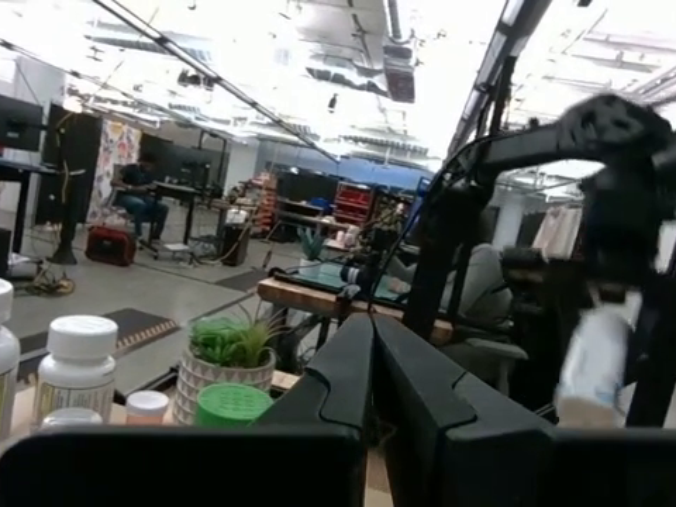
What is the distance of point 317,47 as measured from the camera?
5.12 m

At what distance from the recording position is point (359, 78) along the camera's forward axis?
17.393 ft

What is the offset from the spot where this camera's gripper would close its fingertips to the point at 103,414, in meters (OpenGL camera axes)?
(-0.177, -0.095, -0.212)

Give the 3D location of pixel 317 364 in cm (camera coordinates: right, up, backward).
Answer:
(-0.3, -1.9, -7.7)

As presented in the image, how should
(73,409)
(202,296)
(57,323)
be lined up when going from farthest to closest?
(202,296) > (57,323) > (73,409)

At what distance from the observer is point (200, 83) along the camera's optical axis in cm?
553.5

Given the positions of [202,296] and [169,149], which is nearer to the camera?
[202,296]

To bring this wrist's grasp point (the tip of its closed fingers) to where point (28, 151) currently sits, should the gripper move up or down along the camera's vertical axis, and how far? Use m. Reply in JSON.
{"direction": "up", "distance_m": 0.872}

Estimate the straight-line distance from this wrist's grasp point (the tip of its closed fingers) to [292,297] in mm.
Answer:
1721

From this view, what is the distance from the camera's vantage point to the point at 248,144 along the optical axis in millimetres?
5795

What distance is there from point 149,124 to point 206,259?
5.859 feet

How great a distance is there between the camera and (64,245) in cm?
446.2

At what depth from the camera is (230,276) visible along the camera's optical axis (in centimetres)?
542.2

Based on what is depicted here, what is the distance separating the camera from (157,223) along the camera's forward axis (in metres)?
5.58

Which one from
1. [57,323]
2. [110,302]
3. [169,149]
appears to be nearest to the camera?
[57,323]

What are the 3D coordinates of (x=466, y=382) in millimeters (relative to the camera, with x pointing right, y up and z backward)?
(20, -20, -71)

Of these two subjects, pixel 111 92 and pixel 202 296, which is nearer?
pixel 202 296

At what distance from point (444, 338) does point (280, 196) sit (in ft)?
14.61

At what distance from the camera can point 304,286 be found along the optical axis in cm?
193.1

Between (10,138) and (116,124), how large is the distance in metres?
1.78

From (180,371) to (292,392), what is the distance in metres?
0.61

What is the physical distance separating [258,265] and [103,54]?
3.08 meters

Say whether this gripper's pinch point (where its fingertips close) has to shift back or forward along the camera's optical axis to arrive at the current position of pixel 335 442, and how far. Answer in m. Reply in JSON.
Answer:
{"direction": "back", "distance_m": 0.075}

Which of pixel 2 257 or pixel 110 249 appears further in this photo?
pixel 110 249

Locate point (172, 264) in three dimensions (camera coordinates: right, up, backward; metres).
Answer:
(-1.980, -0.128, -5.447)

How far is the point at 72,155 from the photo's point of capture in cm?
440.9

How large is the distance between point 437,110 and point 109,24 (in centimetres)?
384.3
